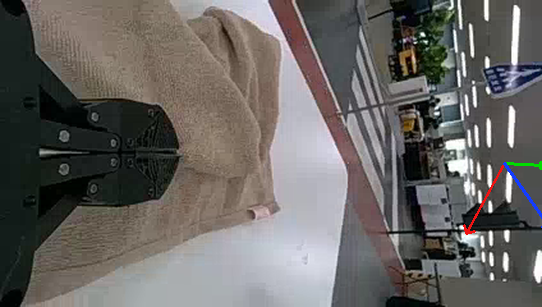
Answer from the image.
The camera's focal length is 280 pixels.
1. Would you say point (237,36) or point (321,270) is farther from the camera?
point (321,270)
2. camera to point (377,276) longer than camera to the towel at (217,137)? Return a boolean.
True
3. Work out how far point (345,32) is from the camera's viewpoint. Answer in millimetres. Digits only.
4649
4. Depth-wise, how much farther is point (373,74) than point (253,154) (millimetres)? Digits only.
5989
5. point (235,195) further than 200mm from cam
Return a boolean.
True
